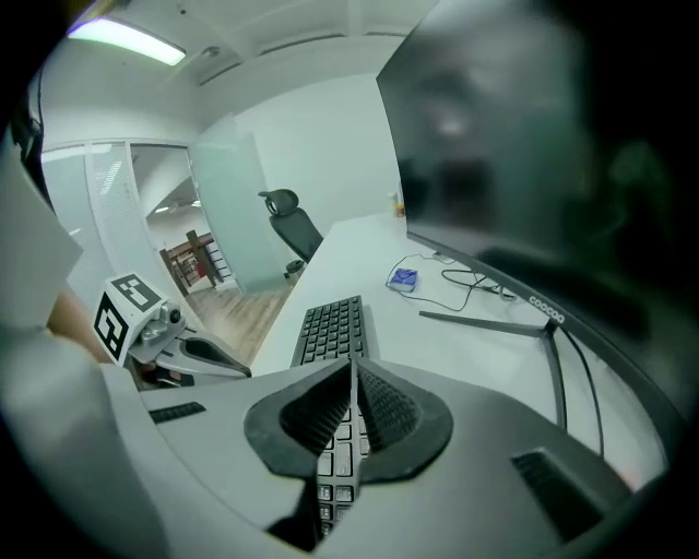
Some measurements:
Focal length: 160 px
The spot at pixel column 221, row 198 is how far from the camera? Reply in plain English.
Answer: The z-distance from the camera to the spot at pixel column 221, row 198 is 1739mm.
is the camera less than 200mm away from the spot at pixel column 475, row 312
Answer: No
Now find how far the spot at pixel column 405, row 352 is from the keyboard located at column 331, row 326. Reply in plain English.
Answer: As the crow flies, the keyboard located at column 331, row 326 to the spot at pixel column 405, row 352 is 132mm.
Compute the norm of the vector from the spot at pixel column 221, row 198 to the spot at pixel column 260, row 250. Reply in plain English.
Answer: The distance of the spot at pixel column 221, row 198 from the spot at pixel column 260, row 250 is about 916mm.
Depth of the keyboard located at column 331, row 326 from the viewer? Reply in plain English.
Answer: In this image, the depth of the keyboard located at column 331, row 326 is roughly 284mm.
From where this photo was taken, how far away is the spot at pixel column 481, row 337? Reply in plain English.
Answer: The z-distance from the camera to the spot at pixel column 481, row 337 is 215mm.
